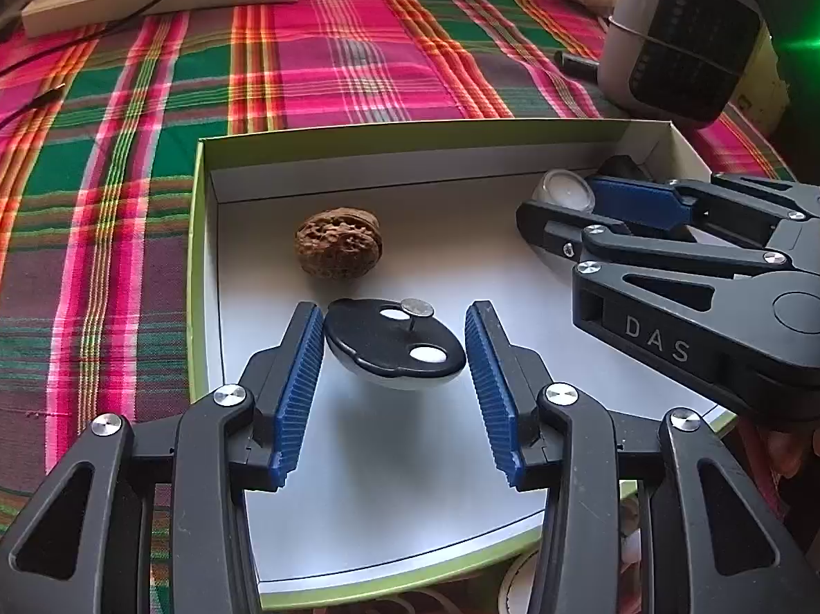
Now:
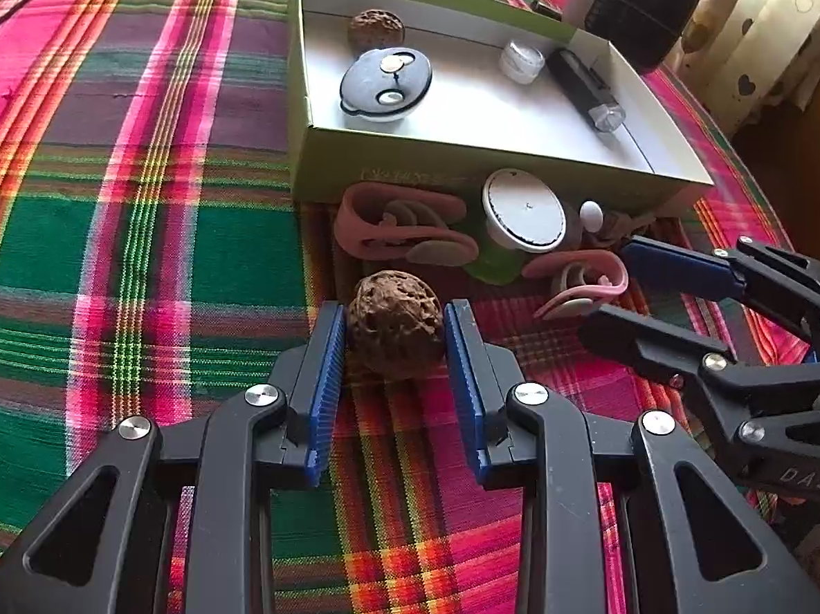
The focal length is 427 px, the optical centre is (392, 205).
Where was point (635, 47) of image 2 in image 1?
[694, 103]
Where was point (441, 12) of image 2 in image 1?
[436, 156]
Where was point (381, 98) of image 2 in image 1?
hidden
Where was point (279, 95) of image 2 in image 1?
hidden
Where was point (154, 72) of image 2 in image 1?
[59, 370]
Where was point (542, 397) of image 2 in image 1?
on the gripper
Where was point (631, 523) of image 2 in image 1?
on the gripper
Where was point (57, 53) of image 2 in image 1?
out of view
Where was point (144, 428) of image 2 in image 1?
on the gripper
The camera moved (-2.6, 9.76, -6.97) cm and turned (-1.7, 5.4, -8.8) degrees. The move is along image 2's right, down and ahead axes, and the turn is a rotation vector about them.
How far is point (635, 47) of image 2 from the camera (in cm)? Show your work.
Same point in image 1: (694, 103)
Lens distortion: too large to triangulate
Depth by eye ≈ 33.3 cm
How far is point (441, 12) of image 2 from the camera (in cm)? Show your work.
Same point in image 1: (436, 156)
Lens distortion: too large to triangulate
Depth by eye ≈ 24.8 cm
